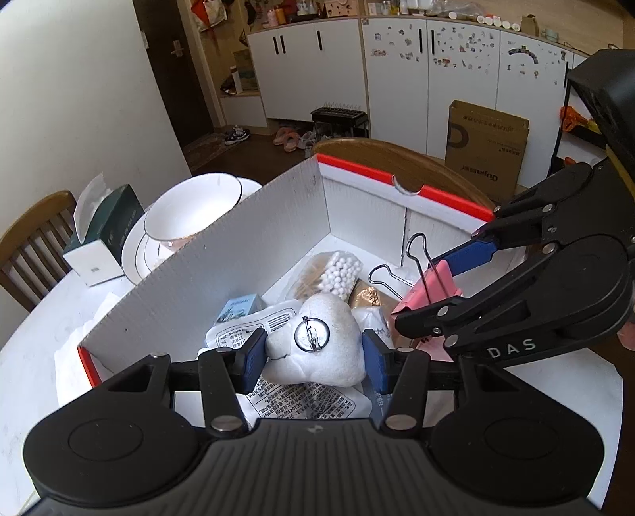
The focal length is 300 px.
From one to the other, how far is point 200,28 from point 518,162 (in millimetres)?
2753

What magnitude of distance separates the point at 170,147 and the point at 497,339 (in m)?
1.29

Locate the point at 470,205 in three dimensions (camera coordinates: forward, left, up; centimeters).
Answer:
(20.2, -11.9, 4.5)

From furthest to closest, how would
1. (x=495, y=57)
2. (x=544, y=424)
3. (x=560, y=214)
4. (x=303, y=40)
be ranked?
(x=303, y=40) > (x=495, y=57) > (x=560, y=214) > (x=544, y=424)

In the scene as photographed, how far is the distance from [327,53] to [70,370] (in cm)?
204.7

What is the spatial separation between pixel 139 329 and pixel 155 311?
0.067ft

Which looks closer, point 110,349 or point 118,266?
point 110,349

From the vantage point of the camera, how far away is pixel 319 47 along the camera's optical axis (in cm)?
157.7

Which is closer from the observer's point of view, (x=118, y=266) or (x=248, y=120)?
(x=118, y=266)

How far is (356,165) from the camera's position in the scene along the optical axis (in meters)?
0.26

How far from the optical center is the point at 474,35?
39.37 inches

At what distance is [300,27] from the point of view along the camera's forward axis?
1533mm

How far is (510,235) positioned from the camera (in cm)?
15.5

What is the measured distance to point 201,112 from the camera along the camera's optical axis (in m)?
2.58

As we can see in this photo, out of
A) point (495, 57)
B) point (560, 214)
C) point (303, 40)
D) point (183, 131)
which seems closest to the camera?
point (560, 214)

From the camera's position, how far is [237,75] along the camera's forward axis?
221.2 cm

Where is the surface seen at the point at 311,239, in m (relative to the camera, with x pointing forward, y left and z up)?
(0.334, 0.003, 0.028)

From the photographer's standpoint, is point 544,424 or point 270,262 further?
point 270,262

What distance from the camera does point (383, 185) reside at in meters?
0.25

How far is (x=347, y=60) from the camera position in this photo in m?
1.55

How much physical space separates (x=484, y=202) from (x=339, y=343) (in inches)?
11.16

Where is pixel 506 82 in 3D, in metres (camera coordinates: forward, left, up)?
(1.072, -0.990, 0.935)

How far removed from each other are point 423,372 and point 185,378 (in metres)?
0.08
